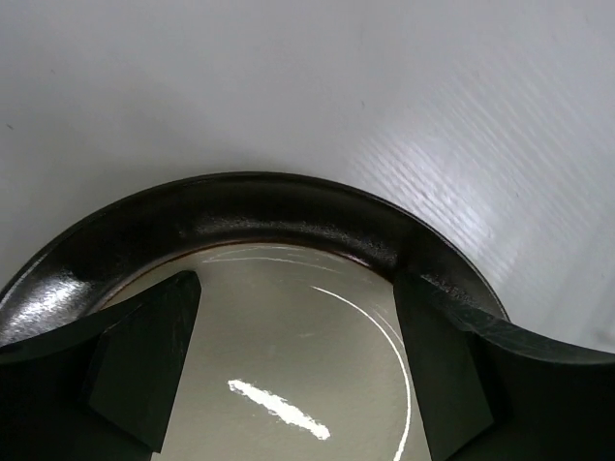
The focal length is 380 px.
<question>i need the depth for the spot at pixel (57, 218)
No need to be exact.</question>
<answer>15 cm</answer>
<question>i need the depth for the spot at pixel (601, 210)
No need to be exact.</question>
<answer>18 cm</answer>
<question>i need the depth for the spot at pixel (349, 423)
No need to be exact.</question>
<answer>17 cm</answer>
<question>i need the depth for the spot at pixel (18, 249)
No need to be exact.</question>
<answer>15 cm</answer>
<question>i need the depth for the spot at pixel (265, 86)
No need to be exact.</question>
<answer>15 cm</answer>
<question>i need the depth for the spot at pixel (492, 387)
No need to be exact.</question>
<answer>7 cm</answer>
